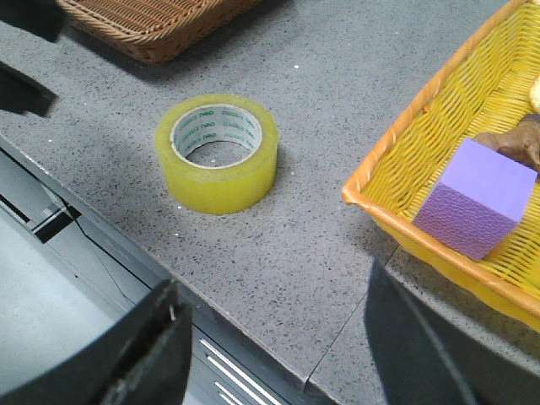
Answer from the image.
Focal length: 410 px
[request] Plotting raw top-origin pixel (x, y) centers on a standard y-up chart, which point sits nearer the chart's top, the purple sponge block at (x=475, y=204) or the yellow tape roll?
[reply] the purple sponge block
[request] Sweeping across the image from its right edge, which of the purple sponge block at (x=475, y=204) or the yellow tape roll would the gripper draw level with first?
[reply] the purple sponge block
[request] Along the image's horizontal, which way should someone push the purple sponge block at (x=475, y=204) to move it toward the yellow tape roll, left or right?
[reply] left
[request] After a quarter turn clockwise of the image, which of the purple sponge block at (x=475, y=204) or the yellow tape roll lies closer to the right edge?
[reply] the yellow tape roll
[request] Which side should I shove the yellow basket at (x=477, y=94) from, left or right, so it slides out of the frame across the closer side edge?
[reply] left
